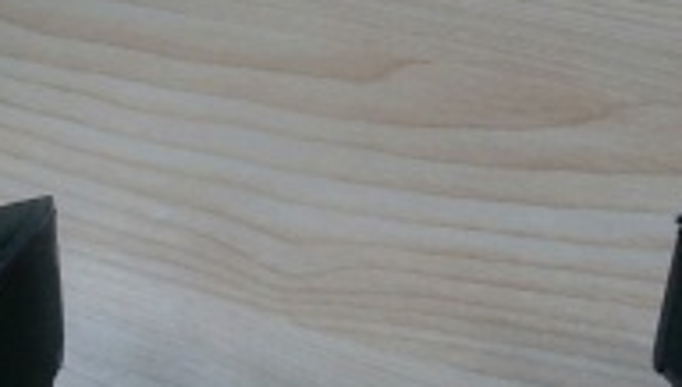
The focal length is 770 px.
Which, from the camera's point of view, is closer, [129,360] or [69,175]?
[129,360]

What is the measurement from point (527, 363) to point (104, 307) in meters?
0.077

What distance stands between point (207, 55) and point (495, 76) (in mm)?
72

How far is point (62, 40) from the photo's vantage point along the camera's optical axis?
19.8cm

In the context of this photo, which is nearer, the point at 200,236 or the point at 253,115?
the point at 200,236

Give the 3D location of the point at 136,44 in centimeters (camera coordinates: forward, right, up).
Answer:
(19.7, -5.3, 3.9)

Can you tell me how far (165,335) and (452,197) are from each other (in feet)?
0.219

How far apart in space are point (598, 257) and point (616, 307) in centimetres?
1.2

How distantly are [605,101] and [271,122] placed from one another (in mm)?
80

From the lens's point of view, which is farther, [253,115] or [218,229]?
[253,115]

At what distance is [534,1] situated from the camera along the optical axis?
0.718ft

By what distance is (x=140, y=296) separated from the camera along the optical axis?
0.143m

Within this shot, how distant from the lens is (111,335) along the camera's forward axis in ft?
0.449

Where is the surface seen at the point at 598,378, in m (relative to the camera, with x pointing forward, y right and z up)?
(0.137, 0.044, -0.032)

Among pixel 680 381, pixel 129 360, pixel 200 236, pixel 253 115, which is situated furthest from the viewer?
pixel 253 115

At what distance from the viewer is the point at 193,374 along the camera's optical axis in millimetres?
132

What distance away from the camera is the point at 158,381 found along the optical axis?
0.429ft

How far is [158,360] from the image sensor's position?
0.439ft

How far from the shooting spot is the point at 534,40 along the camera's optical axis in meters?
0.206

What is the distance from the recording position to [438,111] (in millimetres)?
184

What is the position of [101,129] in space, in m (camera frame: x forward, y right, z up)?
(0.175, -0.055, 0.015)

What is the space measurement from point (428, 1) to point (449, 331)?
0.355 ft

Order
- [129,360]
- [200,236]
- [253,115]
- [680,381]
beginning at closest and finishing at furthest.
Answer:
[680,381]
[129,360]
[200,236]
[253,115]
